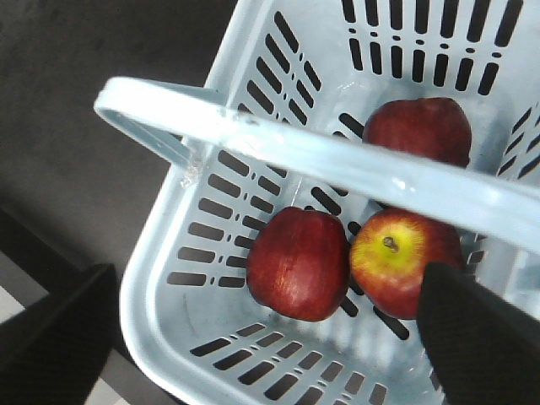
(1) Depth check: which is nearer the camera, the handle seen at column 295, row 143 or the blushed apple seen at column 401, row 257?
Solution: The closer one is the handle.
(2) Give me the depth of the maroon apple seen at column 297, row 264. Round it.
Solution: About 12 inches.
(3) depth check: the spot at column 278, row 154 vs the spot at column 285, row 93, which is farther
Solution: The spot at column 285, row 93 is farther.
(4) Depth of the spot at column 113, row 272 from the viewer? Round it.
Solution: Approximately 5 inches.
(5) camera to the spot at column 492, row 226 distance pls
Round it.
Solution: I'd estimate 5 inches.
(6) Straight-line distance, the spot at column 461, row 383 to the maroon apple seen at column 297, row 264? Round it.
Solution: My estimate is 8 inches.
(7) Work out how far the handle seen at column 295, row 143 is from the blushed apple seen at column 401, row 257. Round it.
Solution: ~7 inches
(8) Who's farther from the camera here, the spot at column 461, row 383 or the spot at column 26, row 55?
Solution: The spot at column 26, row 55 sits farther back.
